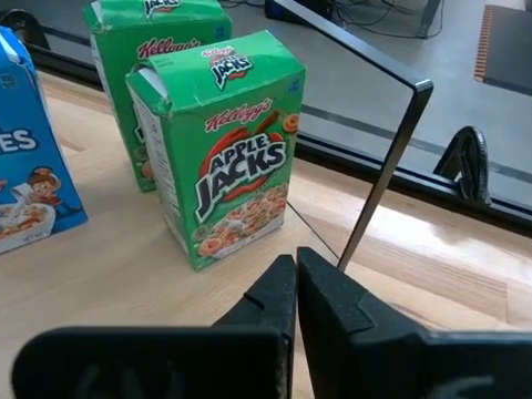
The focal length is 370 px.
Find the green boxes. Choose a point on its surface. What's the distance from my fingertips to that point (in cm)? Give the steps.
Where the fingertips would meet: at (291, 263), depth ≈ 10.9 cm
Green boxes: at (228, 144), depth ≈ 17.0 cm
Forward = object depth − fingertip depth = 17.0 − 10.9 = 6.1 cm
Right of the fingertips ≈ -2.3 cm
Down from the fingertips ≈ -4.5 cm
Total distance = √(forward² + right² + down²) = √(6.1² + (-2.3)² + (-4.5)²) = 7.9 cm
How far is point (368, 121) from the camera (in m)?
1.761
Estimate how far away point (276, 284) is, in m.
0.079
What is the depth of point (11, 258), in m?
0.230
